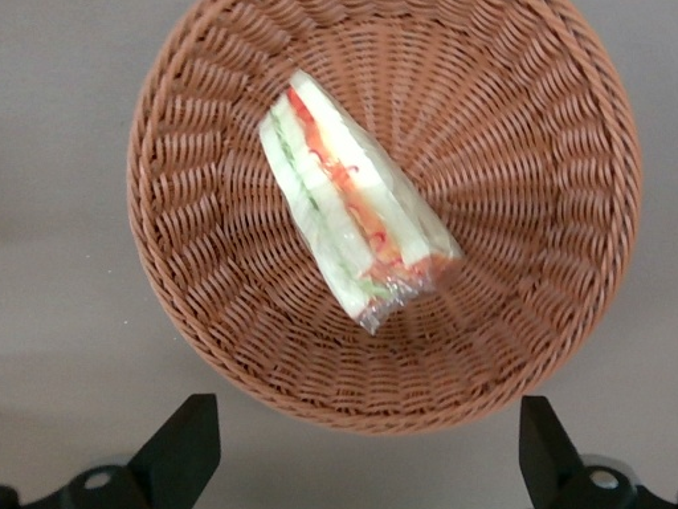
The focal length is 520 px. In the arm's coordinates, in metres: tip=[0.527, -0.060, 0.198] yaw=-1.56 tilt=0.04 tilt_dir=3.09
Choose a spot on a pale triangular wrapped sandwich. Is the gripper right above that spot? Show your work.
Pale triangular wrapped sandwich: pixel (351, 211)
Going straight down, the gripper lands at: (382, 332)
Gap right in the image ≈ -0.015 m
Gap up in the image ≈ 0.049 m
Image right, in the arm's axes = (cos(yaw), sin(yaw)) = (cos(-1.56), sin(-1.56)) = (0.011, -1.000)
Image up, in the arm's axes = (-sin(yaw), cos(yaw)) = (1.000, 0.011)
Move = gap right × image right + gap up × image up = -0.015 × (0.011, -1.000) + 0.049 × (1.000, 0.011) = (0.049, 0.016) m
Goal = tip + move = (0.527, -0.060) + (0.049, 0.016) = (0.576, -0.044) m
Distance to move = √(0.049² + 0.016²) = 0.052 m
Lined up (within 0.02 m)? 0.052 ≥ 0.02, so no
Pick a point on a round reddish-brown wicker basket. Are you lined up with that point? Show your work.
Round reddish-brown wicker basket: pixel (221, 61)
Going straight down, the gripper lands at: (382, 332)
Gap right in the image ≈ -0.095 m
Gap up in the image ≈ 0.126 m
Image right, in the arm's axes = (cos(yaw), sin(yaw)) = (cos(-1.56), sin(-1.56)) = (0.011, -1.000)
Image up, in the arm's axes = (-sin(yaw), cos(yaw)) = (1.000, 0.011)
Move = gap right × image right + gap up × image up = -0.095 × (0.011, -1.000) + 0.126 × (1.000, 0.011) = (0.125, 0.096) m
Goal = tip + move = (0.527, -0.060) + (0.125, 0.096) = (0.652, 0.036) m
Distance to move = √(0.125² + 0.096²) = 0.158 m
Lined up (within 0.02 m)? 0.158 ≥ 0.02, so no
